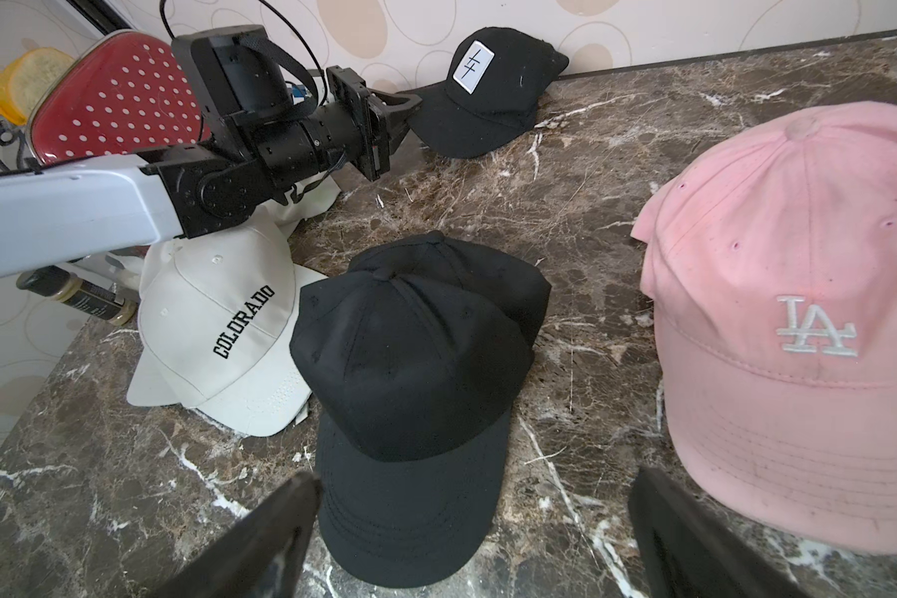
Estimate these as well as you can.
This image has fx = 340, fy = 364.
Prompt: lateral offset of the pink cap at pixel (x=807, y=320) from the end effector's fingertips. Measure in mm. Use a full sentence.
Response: The TCP must translate sideways to align with the pink cap at pixel (x=807, y=320), by 186 millimeters right.

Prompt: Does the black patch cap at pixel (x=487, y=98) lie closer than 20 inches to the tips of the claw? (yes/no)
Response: Yes

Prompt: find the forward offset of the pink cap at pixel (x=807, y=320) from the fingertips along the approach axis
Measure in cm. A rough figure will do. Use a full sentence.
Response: The forward distance from the fingertips along the gripper's axis to the pink cap at pixel (x=807, y=320) is 10 centimeters.

